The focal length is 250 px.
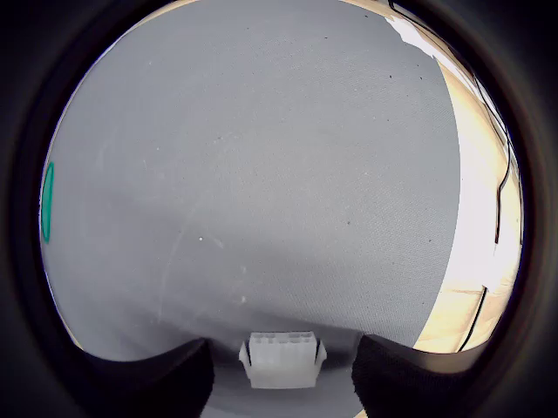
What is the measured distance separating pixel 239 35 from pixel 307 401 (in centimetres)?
18.3

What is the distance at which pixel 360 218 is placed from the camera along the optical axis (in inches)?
3.17

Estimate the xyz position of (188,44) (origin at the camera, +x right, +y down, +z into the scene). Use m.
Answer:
(-0.049, -0.091, 0.081)

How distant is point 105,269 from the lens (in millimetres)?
80

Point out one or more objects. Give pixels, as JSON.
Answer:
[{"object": "wooden table", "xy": [485, 219]}]

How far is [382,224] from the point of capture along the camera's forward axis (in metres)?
0.080

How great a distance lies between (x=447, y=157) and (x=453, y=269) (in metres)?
0.053

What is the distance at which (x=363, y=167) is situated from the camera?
3.18 inches

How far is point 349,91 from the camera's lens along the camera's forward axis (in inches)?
3.20

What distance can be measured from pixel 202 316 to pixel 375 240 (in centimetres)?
6.8

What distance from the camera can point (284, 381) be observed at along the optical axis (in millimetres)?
68

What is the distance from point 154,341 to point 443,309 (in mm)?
138

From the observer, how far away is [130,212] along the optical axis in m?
0.080

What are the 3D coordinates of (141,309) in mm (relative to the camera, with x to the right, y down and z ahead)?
(-61, 41, 80)

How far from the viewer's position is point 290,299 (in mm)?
80
